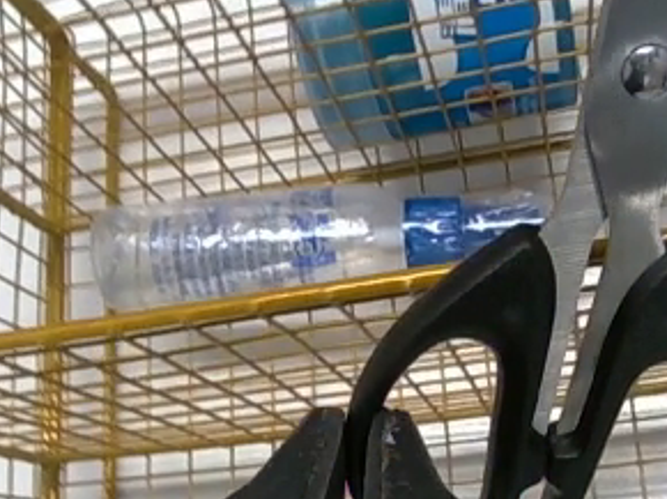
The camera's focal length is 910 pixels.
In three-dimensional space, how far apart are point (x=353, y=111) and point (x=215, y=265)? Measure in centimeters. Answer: 6.0 cm
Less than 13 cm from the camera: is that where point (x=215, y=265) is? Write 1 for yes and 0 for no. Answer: 0
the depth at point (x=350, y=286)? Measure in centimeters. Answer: 15.0 cm
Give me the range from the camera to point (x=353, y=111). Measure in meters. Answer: 0.260 m
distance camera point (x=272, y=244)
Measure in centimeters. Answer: 26.9 cm
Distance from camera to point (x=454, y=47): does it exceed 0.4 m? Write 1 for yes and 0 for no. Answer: 0
